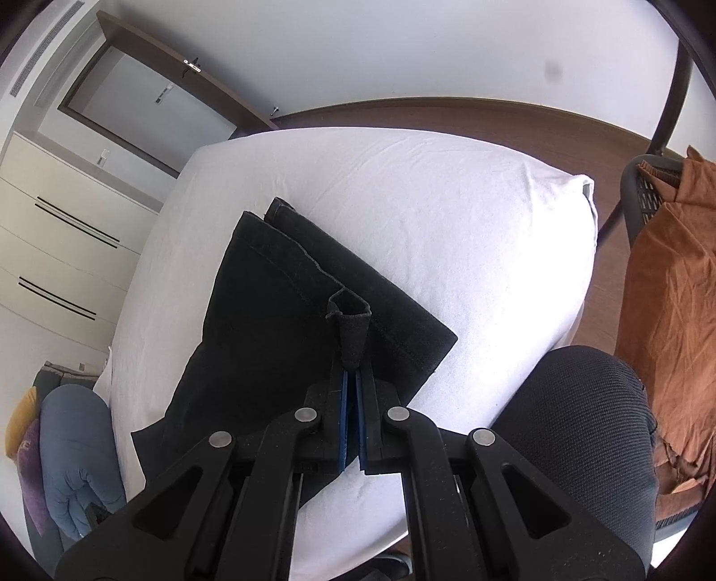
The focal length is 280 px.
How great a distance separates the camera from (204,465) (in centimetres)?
5.4

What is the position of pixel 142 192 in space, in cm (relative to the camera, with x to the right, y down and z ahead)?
(-214.7, -100.2, 204.8)

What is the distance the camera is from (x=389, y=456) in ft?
0.22

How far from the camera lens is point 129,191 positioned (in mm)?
1847

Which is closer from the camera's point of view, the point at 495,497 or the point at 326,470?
the point at 495,497

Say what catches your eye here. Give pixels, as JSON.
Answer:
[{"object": "bed", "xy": [448, 214]}, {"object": "orange cloth", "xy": [671, 290]}, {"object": "pants", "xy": [269, 313]}]

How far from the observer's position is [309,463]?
2.60 inches

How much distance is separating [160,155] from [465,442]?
11.581 ft

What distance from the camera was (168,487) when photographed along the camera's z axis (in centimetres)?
4.3

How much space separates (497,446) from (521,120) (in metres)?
1.31

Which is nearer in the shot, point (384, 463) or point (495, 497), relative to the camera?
point (495, 497)

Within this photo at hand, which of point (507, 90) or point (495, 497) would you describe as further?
point (507, 90)

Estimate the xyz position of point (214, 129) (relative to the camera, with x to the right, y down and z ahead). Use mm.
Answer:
(-1668, -1926, 2568)

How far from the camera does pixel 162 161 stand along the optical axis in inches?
91.36

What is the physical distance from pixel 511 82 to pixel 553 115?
228 mm

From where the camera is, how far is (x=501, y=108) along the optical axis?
91.1 cm

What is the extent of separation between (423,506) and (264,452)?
41mm

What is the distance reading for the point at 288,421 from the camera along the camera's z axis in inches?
2.93
